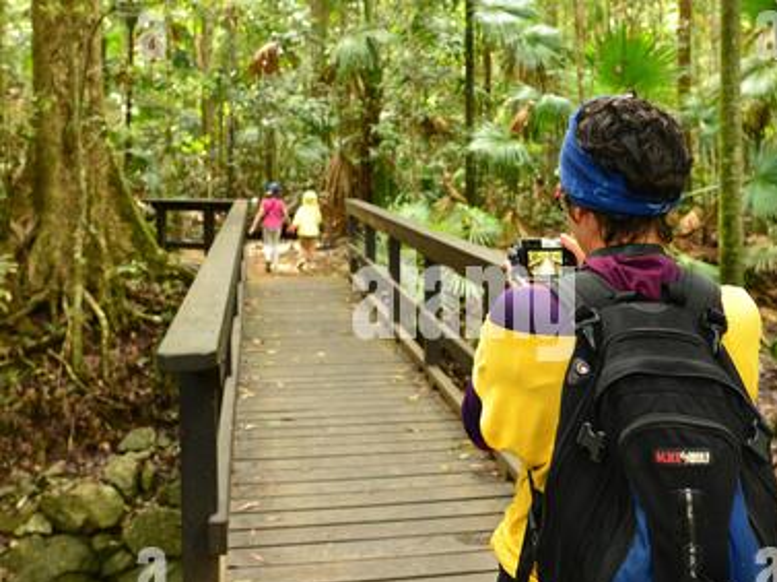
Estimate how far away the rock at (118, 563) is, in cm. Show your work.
Endpoints: (99, 573), (133, 555)
Real span ~ 28.8 cm
Apparent span = sqrt((133 - 99)**2 + (573 - 555)**2) = 38 px
Focal length ~ 1040 px
Depth = focal length * real span / apparent span = 1040 * 28.8 / 38 = 788.2 cm
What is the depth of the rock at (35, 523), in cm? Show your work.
Endpoints: (13, 530), (53, 528)
Real span ~ 29.3 cm
Apparent span = sqrt((53 - 13)**2 + (530 - 528)**2) = 40 px
Depth = focal length * real span / apparent span = 1040 * 29.3 / 40 = 761.8 cm
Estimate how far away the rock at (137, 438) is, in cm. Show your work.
Endpoints: (117, 445), (157, 440)
Real span ~ 32.3 cm
Apparent span = sqrt((157 - 117)**2 + (445 - 440)**2) = 40 px
Depth = focal length * real span / apparent span = 1040 * 32.3 / 40 = 839.8 cm
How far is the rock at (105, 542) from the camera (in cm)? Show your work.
Endpoints: (90, 543), (120, 543)
Real span ~ 22.5 cm
Apparent span = 120 - 90 = 30 px
Depth = focal length * real span / apparent span = 1040 * 22.5 / 30 = 780.0 cm
